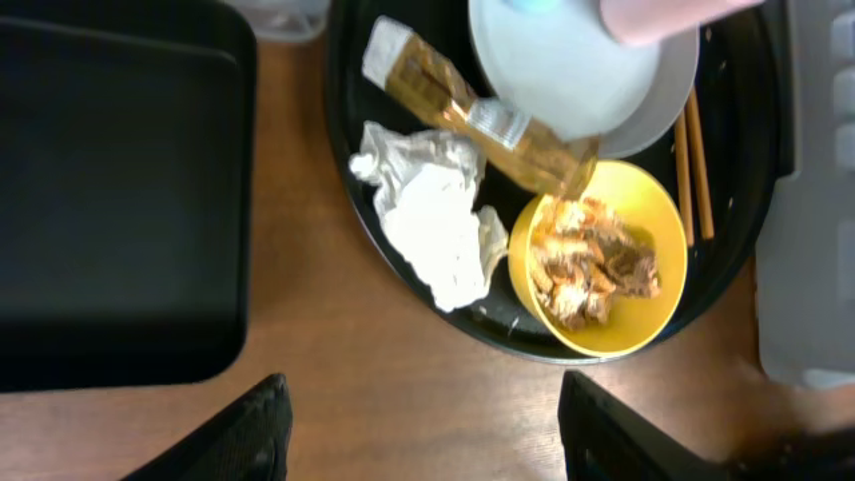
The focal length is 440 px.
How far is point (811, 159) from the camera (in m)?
0.333
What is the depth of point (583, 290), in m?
0.292
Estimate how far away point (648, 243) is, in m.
0.295
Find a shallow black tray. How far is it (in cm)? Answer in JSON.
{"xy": [108, 201], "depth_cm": 23.1}
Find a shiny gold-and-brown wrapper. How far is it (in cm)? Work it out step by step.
Pixel: (454, 107)
Opposite edges: (372, 54), (588, 179)
Span in pixels = sqrt((588 - 372)**2 + (179 - 54)**2) = 250 px
Physical span ~ 14.3 cm
Depth = focal length * physical span / span in pixels = 440 * 14.3 / 250 = 25.2 cm
